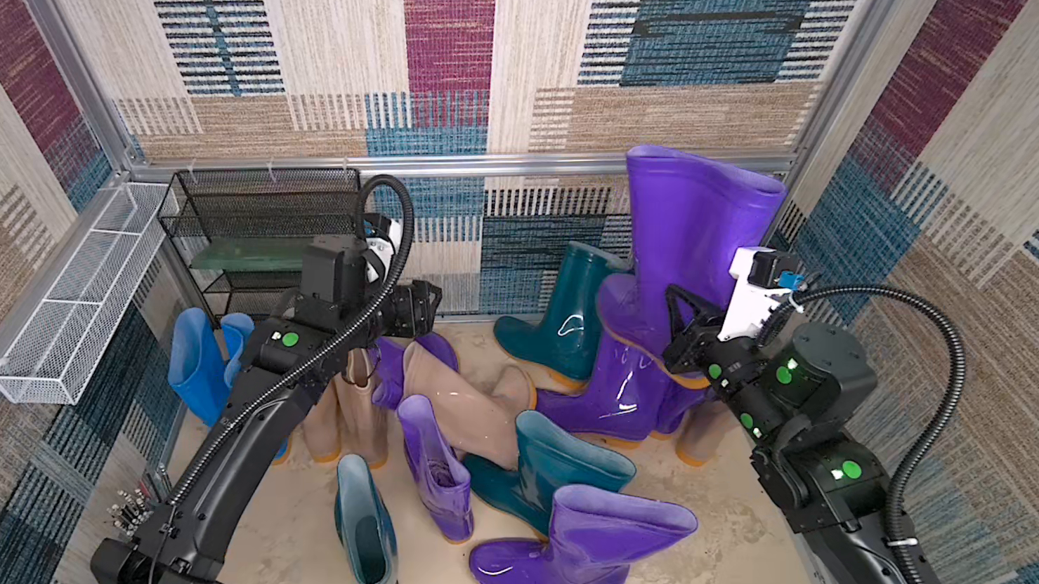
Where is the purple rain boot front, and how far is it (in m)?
(620, 522), 0.637 m
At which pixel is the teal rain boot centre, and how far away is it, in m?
(552, 456), 0.712 m
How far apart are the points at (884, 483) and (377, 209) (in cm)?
88.8
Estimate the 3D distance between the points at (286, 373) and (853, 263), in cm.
90.3
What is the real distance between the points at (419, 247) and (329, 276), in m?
0.637
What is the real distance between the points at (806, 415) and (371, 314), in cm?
38.1
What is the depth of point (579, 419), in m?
1.007
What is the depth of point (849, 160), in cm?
86.2
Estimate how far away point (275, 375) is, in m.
0.487
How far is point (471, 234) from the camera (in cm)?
111.0
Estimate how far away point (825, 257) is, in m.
0.926
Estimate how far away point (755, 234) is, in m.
0.510
